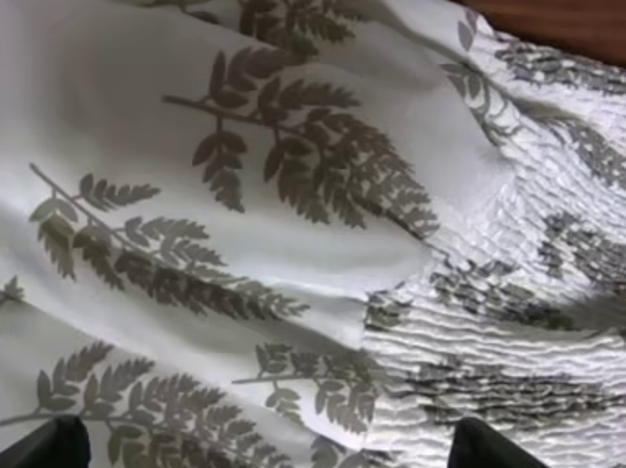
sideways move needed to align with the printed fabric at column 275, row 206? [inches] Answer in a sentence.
The left/right gap between the gripper fingers and the printed fabric at column 275, row 206 measures 0.2 inches to the right.
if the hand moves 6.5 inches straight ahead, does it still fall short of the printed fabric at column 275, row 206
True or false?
false
